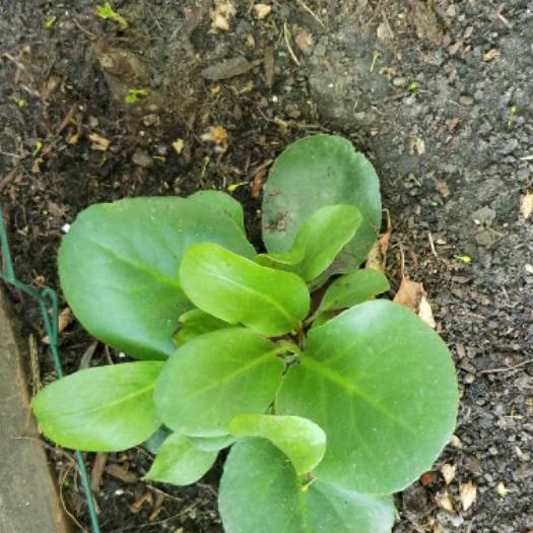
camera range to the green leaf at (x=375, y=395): 70.2 cm
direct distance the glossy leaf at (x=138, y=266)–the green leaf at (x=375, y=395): 17.6 cm
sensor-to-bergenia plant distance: 74.3 cm
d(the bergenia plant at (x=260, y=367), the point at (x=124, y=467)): 17.0 cm
